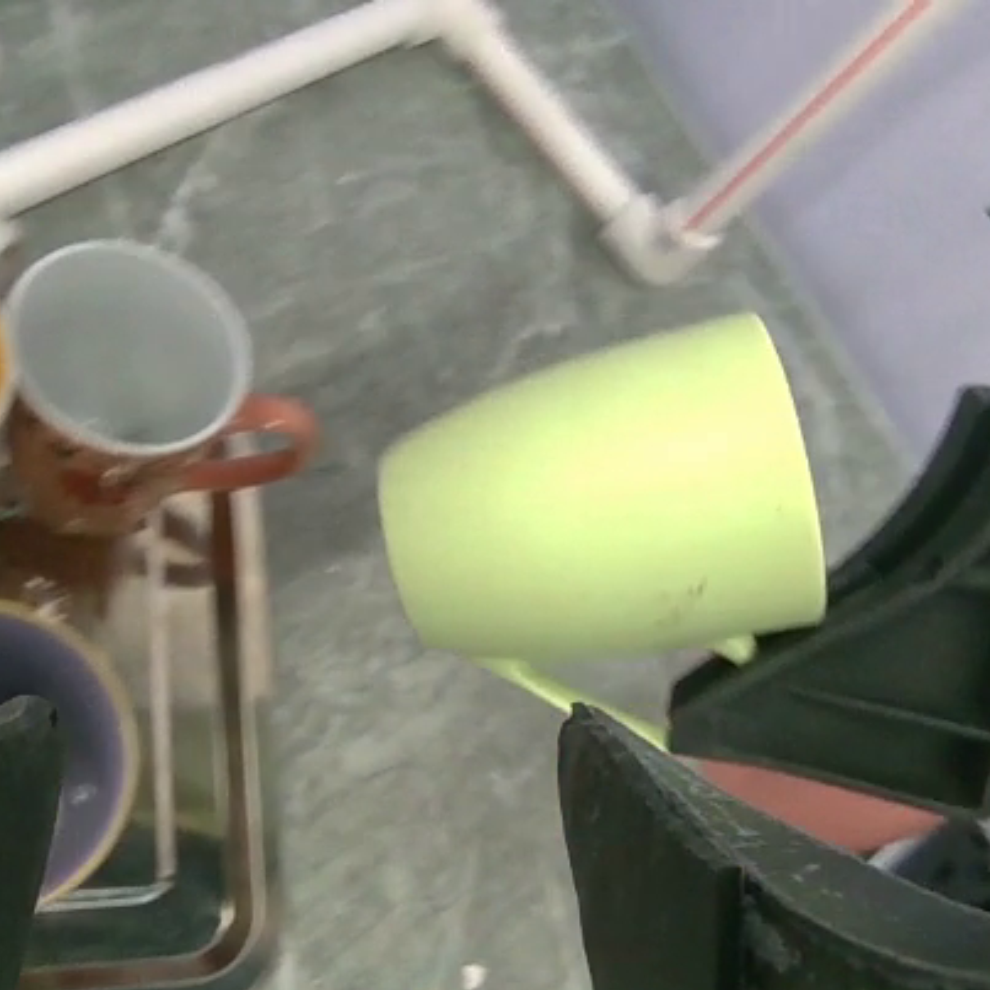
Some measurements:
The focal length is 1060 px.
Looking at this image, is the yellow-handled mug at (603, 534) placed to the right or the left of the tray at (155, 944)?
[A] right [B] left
[A] right
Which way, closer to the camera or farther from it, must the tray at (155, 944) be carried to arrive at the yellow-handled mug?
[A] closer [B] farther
[A] closer
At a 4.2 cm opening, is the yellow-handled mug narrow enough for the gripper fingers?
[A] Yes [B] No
[B] No
